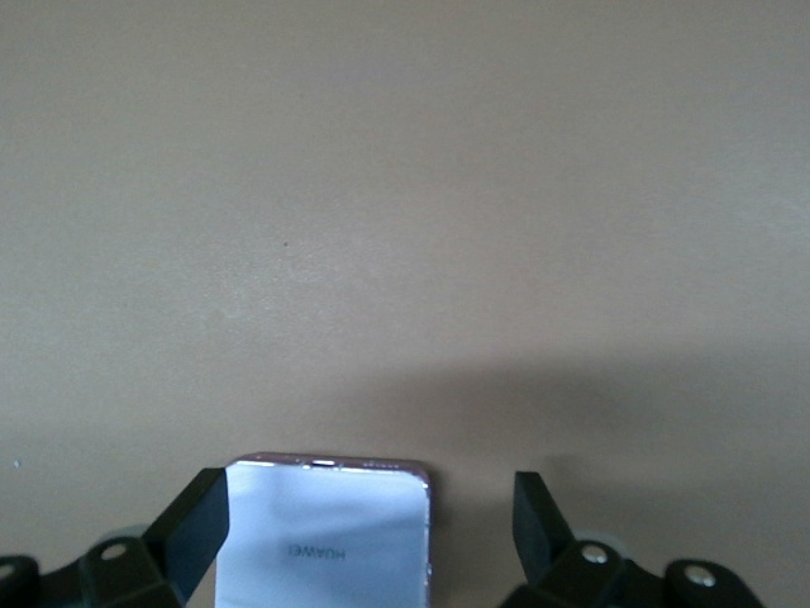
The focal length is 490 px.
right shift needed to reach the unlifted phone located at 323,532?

No.

